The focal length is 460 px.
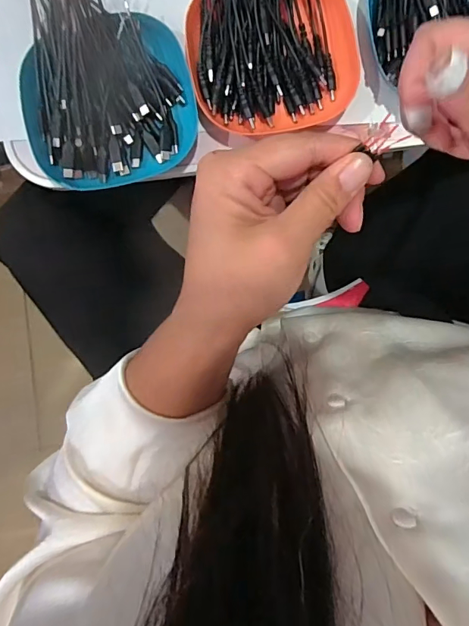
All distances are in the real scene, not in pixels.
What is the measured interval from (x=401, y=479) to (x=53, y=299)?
383 mm

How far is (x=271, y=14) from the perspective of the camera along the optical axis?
1.117 ft

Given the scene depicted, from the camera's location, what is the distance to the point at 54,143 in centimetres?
36.8

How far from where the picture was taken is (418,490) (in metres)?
0.234

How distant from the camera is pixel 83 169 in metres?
0.382

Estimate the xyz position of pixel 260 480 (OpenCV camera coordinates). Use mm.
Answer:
(14, 80, 247)

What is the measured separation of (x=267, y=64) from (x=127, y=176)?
15.1 centimetres

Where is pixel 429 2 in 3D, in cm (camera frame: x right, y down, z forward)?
(15.6, -24.7, 31.7)

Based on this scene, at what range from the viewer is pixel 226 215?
0.650 ft

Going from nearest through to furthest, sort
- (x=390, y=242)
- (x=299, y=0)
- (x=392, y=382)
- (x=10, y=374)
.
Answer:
(x=392, y=382) < (x=299, y=0) < (x=390, y=242) < (x=10, y=374)

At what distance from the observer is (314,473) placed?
0.248 metres

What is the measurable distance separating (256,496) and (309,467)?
31mm

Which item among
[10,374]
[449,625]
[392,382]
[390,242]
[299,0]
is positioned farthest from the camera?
[10,374]

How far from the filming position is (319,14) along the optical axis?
351 millimetres

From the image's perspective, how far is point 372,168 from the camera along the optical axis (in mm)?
205

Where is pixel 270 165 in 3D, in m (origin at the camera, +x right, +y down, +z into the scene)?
(0.016, -0.067, 0.195)

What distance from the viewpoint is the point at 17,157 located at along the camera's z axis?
0.395 metres

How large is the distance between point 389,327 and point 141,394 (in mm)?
189

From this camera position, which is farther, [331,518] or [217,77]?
[217,77]

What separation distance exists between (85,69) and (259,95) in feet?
0.472

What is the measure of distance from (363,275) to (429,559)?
47.6 cm

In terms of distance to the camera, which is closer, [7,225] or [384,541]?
[384,541]

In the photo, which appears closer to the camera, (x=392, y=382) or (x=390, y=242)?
(x=392, y=382)
